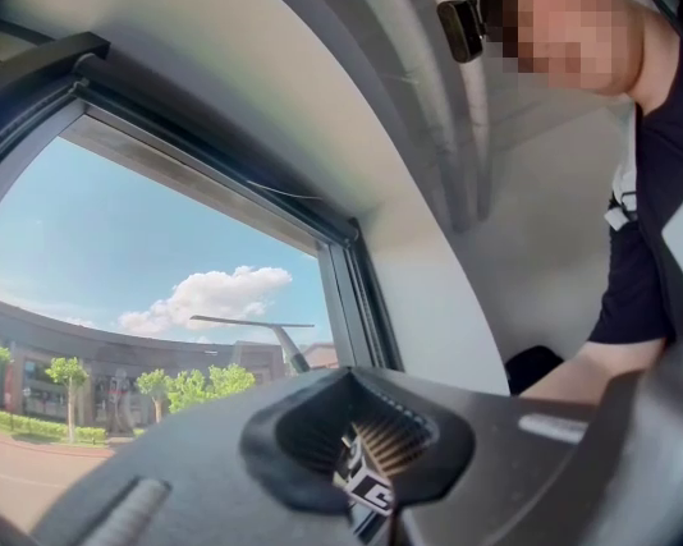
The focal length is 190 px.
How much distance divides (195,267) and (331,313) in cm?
38.7

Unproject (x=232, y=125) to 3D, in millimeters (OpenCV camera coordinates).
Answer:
(-235, -319, 324)

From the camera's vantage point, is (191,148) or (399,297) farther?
(399,297)

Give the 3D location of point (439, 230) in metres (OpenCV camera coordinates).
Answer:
(0.281, -0.122, 0.517)

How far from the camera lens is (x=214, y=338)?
1.073 feet

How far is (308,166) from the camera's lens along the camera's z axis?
0.473 meters

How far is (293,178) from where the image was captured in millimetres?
492

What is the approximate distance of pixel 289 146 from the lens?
1.342 ft

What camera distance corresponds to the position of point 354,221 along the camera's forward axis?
69.2cm

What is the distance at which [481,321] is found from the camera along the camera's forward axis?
0.399 meters

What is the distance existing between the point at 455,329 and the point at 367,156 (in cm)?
50.5

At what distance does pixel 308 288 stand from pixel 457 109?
86.4 cm

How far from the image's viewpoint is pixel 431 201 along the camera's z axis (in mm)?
1037

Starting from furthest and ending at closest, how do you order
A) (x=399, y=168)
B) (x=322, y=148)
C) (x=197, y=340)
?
(x=399, y=168), (x=322, y=148), (x=197, y=340)

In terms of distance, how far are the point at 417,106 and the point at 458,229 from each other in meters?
1.025

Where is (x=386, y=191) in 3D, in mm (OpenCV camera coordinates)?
(151, -273, 609)

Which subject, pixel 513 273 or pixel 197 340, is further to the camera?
pixel 513 273

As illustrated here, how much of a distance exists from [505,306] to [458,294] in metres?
0.979

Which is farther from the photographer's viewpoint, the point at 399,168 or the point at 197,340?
the point at 399,168

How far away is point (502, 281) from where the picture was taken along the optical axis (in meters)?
1.083

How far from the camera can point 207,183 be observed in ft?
1.186

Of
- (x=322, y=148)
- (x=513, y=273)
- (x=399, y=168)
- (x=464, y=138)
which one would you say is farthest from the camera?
(x=513, y=273)

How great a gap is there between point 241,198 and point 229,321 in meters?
0.290
